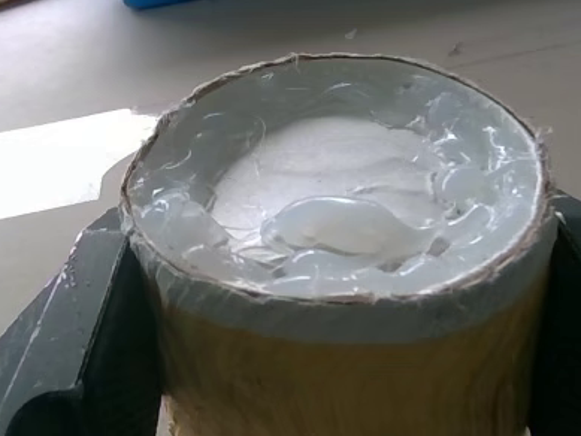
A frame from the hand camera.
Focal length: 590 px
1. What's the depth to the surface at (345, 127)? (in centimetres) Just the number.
9
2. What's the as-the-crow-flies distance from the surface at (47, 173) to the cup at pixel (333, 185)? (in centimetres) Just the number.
19
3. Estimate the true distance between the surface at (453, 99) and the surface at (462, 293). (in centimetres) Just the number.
4
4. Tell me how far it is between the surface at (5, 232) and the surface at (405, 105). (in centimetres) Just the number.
18
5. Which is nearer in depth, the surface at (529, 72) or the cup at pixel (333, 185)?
cup at pixel (333, 185)
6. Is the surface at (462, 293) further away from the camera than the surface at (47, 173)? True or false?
False
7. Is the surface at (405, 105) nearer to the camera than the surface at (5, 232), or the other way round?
surface at (405, 105)
